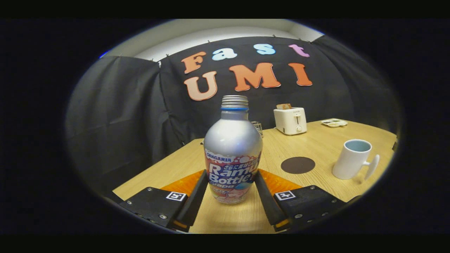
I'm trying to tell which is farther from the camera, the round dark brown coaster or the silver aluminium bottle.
That's the round dark brown coaster.

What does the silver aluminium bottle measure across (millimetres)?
Just about 58 millimeters.

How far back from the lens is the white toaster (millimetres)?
533 millimeters from the camera.

